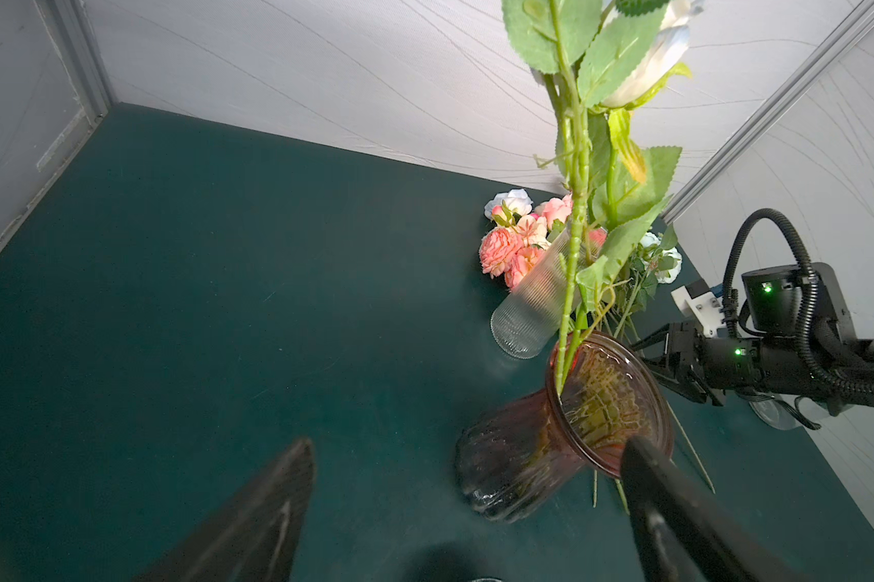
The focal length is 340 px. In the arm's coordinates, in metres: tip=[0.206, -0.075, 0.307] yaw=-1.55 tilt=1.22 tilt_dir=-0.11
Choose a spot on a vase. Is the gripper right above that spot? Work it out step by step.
Vase: pixel (531, 444)
Where the gripper would land: (352, 552)
Offset right in the image ≈ 0.110 m
Offset up in the image ≈ 0.057 m
Image right, in the arm's axes = (cos(yaw), sin(yaw)) = (cos(-1.55), sin(-1.55)) = (0.021, -1.000)
Image up, in the arm's axes = (-sin(yaw), cos(yaw)) = (1.000, 0.021)
Move = offset right × image right + offset up × image up = 0.110 × (0.021, -1.000) + 0.057 × (1.000, 0.021) = (0.059, -0.109) m
New position = tip + move = (0.206, -0.075) + (0.059, -0.109) = (0.265, -0.184) m
Distance to move = √(0.059² + (-0.109)²) = 0.124 m
Lined up (within 0.02 m)? 0.124 ≥ 0.02, so no
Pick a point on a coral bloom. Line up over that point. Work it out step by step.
Coral bloom: pixel (500, 244)
Where the gripper would land: (352, 552)
Offset right in the image ≈ 0.135 m
Offset up in the image ≈ 0.339 m
Image right, in the arm's axes = (cos(yaw), sin(yaw)) = (cos(-1.55), sin(-1.55)) = (0.021, -1.000)
Image up, in the arm's axes = (-sin(yaw), cos(yaw)) = (1.000, 0.021)
Move = offset right × image right + offset up × image up = 0.135 × (0.021, -1.000) + 0.339 × (1.000, 0.021) = (0.342, -0.128) m
New position = tip + move = (0.206, -0.075) + (0.342, -0.128) = (0.548, -0.203) m
Distance to move = √(0.342² + (-0.128)²) = 0.365 m
Lined up to begin with (within 0.02 m)? 0.365 ≥ 0.02, so no
